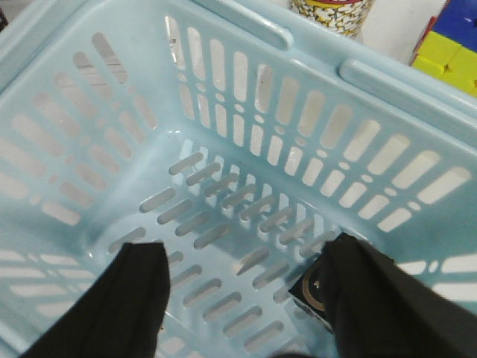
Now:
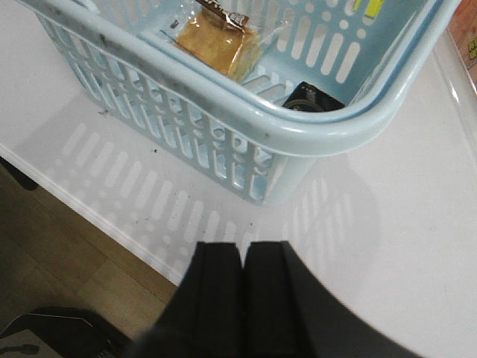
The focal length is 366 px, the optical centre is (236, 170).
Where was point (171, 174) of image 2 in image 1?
out of view
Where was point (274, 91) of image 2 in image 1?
[301, 232]
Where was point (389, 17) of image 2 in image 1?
[458, 213]
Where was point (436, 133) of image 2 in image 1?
out of view
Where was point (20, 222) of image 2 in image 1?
hidden
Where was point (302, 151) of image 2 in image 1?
out of view
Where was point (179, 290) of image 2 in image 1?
on the gripper
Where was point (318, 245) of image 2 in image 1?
out of view
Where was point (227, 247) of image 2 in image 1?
on the gripper
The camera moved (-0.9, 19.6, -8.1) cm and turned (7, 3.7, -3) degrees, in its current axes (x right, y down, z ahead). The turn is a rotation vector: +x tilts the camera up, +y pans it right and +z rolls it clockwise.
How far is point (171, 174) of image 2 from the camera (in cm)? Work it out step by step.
Same point in image 1: out of view, so can't triangulate
Depth by eye ≈ 37.5 cm
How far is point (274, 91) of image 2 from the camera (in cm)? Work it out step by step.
Same point in image 1: (301, 232)
Lens distortion: small
Without the rotation = (301, 232) rotated by (-7, -3.7, 3) degrees = (274, 281)
Shift in y = 281 − 91 = 190 px
Pixels from centre = 281 − 170 = 111 px
Depth = (focal length × move down − pixels from centre × move ahead) ÷ shift = (366 × 19.6 − 111 × (-8.1)) ÷ 190 = (7173.6 − (-899.1)) ÷ 190 = 8072.7 ÷ 190 = 42.5 cm
